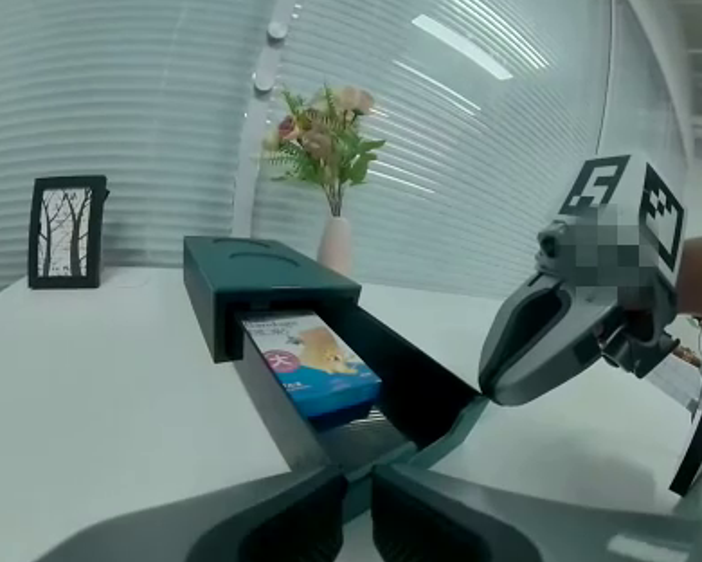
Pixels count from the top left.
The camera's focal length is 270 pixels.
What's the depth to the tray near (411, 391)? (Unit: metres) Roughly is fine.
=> 0.20 metres.
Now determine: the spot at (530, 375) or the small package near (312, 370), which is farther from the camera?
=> The small package near (312, 370).
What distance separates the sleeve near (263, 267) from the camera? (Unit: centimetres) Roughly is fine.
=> 29 centimetres.
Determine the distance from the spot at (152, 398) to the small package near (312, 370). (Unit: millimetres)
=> 123 millimetres.
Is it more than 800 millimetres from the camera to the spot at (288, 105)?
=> No.
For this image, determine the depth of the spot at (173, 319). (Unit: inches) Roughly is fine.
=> 11 inches.
